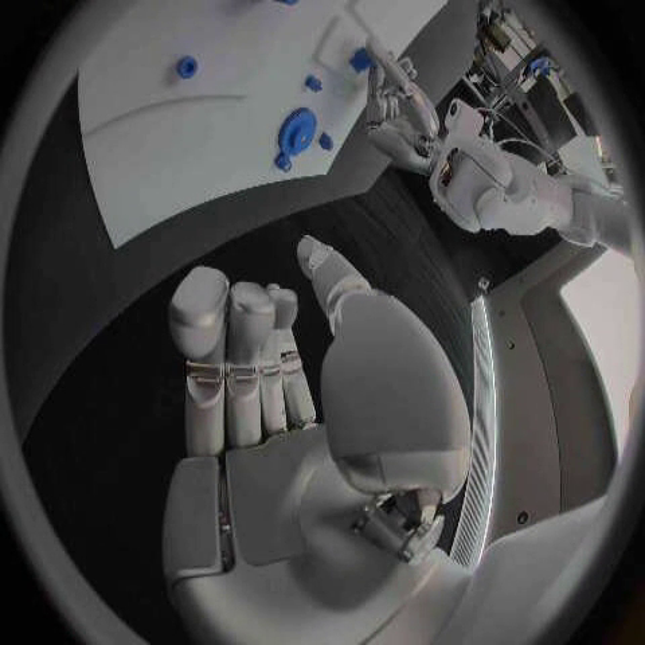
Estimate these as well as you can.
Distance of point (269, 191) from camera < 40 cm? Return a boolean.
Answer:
True
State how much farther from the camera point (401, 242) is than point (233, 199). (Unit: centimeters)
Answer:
113.0 cm
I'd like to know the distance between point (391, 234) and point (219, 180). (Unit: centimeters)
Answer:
138.4 cm
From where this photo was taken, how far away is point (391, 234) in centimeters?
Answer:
129.2 cm
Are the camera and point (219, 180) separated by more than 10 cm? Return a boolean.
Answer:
True
